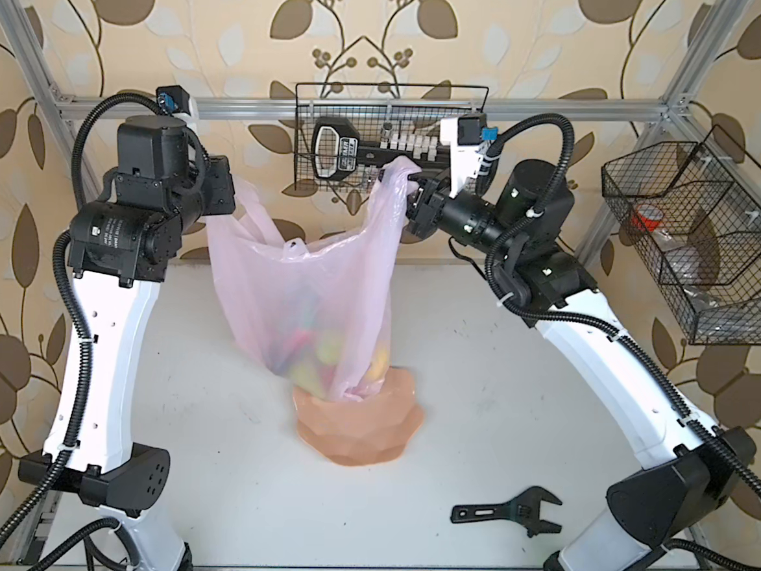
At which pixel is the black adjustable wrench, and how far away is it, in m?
(525, 506), 0.834 m
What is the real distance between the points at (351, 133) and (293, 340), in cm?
37.2
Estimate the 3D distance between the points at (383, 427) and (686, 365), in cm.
59.6
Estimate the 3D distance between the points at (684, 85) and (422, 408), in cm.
77.4
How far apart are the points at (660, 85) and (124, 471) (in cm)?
110.9
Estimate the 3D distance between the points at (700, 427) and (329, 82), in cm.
79.1
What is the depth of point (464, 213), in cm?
57.2
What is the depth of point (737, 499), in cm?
79.9
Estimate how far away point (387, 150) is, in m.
0.84
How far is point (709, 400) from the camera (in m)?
0.85
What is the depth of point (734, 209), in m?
0.76
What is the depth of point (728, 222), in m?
0.77
